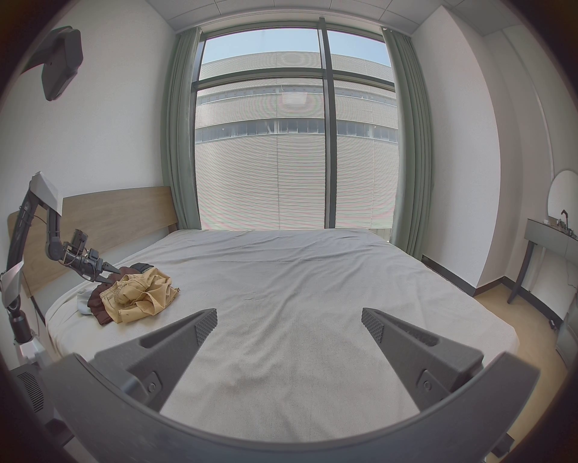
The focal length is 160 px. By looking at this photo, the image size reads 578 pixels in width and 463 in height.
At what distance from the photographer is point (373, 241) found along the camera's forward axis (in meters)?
1.09

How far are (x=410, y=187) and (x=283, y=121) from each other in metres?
1.41

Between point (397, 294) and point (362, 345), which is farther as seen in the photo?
point (397, 294)

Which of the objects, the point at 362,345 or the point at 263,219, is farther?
the point at 263,219

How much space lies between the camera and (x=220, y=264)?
792 mm

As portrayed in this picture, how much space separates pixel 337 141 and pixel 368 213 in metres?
0.78

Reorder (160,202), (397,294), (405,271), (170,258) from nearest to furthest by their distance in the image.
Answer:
(397,294) < (405,271) < (170,258) < (160,202)

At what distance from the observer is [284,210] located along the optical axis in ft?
5.20

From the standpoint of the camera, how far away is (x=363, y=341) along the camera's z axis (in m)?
0.33

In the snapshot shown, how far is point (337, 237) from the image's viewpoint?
1.18 metres

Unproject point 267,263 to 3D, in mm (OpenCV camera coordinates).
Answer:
(-110, 164, 810)

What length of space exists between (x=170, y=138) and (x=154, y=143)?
0.18m

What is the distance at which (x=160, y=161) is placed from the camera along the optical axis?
49.60 inches

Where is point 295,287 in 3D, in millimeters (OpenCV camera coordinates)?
(28, 219, 601)

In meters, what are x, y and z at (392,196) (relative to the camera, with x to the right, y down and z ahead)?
(1.081, -0.366, 1.421)

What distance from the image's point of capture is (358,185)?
141.4 cm

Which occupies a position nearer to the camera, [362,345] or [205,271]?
[362,345]

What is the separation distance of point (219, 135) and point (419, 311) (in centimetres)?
196.4

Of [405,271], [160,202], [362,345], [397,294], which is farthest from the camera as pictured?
[160,202]

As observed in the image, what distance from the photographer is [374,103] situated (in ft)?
3.92

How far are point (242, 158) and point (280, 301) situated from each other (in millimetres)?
1415

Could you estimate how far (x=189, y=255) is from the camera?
0.88m

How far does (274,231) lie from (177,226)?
3.538ft
